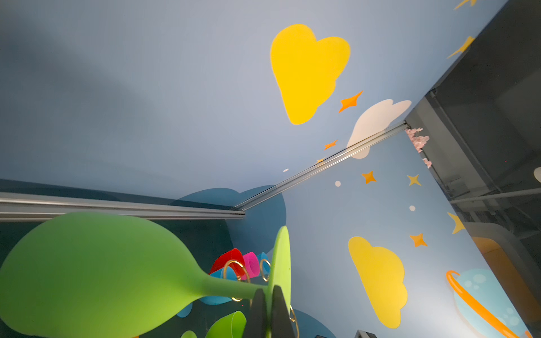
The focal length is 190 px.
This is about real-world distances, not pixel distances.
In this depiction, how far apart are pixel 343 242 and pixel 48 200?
0.91m

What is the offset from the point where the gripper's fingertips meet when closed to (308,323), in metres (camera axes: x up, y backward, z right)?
(-0.520, -0.766, 0.191)

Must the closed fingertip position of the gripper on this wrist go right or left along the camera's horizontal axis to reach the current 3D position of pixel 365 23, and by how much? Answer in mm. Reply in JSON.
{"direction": "right", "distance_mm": 141}

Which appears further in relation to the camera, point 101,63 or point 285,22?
point 285,22

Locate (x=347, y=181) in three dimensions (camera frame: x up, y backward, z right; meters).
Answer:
(0.025, -0.869, 0.372)

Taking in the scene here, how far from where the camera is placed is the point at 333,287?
2.771 feet

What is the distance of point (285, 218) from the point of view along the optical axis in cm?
93.8

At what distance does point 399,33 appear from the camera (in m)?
0.32

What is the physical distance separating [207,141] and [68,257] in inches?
12.17

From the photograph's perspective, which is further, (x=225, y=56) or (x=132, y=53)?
(x=225, y=56)

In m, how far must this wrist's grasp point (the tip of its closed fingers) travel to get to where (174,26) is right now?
0.24

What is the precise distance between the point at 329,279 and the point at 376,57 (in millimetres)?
791

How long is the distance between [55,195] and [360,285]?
99.0cm

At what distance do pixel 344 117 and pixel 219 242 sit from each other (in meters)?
0.67

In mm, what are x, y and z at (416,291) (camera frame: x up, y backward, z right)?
(-383, -755, 597)

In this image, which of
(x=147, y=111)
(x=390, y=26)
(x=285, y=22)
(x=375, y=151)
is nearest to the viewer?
(x=285, y=22)

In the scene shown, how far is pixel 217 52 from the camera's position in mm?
225

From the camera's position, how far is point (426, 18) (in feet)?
1.01

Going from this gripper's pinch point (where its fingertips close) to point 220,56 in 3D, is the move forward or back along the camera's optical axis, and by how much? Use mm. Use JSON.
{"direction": "forward", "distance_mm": 138}

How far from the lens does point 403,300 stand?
0.76m

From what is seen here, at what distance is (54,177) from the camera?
0.994ft

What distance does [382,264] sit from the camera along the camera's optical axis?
79.8 cm

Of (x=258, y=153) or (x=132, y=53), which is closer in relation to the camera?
(x=132, y=53)

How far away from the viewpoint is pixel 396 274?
779 millimetres

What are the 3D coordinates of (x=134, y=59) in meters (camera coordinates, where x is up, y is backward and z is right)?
(0.126, -0.198, -0.137)

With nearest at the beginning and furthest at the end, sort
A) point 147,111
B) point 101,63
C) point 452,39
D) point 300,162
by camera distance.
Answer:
1. point 101,63
2. point 147,111
3. point 452,39
4. point 300,162

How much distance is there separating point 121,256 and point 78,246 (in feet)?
0.07
